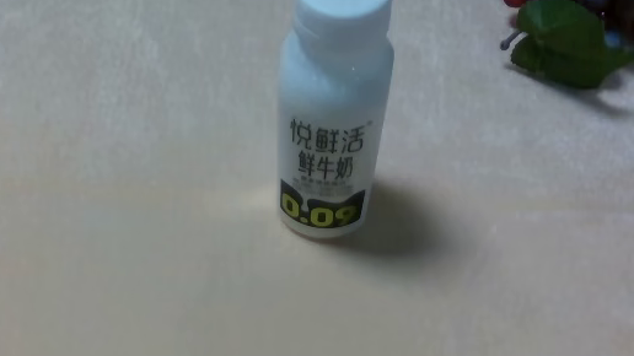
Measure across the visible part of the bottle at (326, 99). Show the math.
True span ~ 4.8 cm
Edge pixels: (278, 95), (386, 104)
Span in the image = sqrt((386 - 278)**2 + (104 - 95)**2) = 108 px
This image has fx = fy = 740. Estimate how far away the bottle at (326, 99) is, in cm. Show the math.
Distance from the camera = focal length * true span / span in the image = 740 * 4.8 / 108 = 32.9 cm
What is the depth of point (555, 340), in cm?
36.3
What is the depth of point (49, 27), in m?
0.514
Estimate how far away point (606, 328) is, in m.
0.366
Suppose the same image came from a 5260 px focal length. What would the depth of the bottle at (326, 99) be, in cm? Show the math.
Distance from the camera = focal length * true span / span in the image = 5260 * 4.8 / 108 = 233.8 cm
